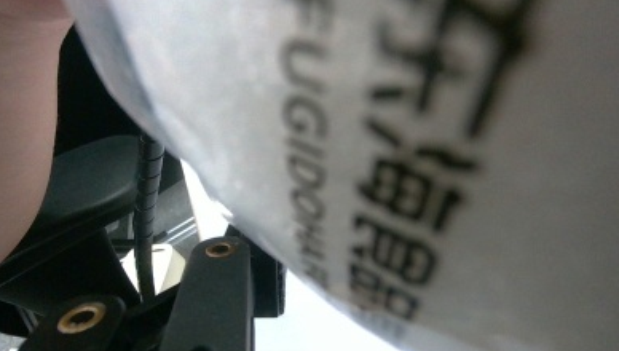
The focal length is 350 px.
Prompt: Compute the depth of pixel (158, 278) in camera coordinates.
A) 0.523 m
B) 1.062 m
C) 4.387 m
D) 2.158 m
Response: B)

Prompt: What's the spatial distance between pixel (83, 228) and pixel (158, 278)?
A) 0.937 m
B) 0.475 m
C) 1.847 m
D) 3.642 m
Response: A)

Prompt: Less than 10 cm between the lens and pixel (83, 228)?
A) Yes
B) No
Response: B)

